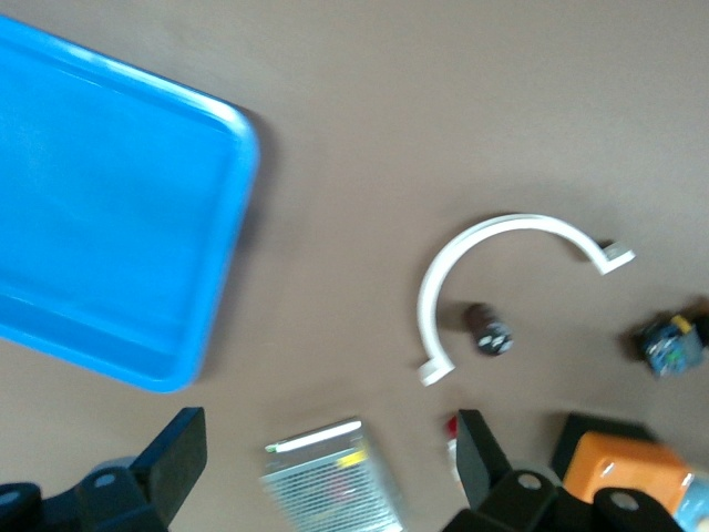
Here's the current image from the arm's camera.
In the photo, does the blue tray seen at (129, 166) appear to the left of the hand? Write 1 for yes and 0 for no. 1
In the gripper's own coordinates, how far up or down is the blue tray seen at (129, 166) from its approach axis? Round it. up 13 centimeters
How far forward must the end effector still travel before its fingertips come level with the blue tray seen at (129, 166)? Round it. 21 centimeters
